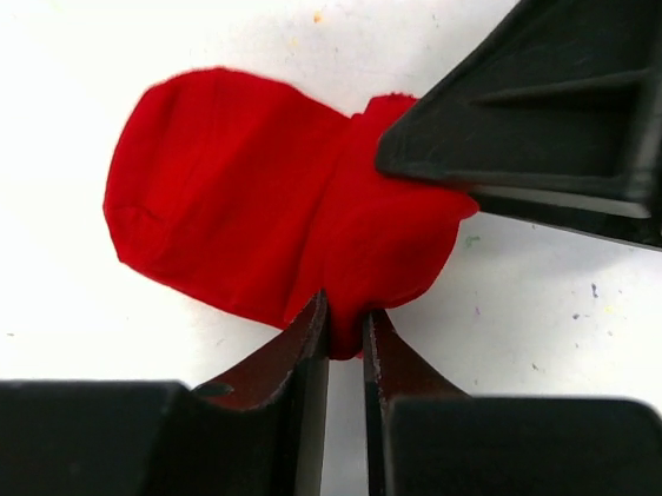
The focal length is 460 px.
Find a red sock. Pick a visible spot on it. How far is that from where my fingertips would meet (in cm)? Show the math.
Where the fingertips would meet: at (348, 306), depth ≈ 14.9 cm
Red sock: at (249, 202), depth ≈ 15.8 cm
Ahead = object depth - fingertip depth = 15.8 - 14.9 = 0.9 cm
Right of the fingertips ≈ -3.5 cm
Down from the fingertips ≈ -3.5 cm
Total distance = √(ahead² + right² + down²) = √(0.9² + (-3.5)² + (-3.5)²) = 5.0 cm
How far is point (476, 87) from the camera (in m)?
0.12
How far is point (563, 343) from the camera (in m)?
0.21
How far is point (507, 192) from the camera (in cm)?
11.4
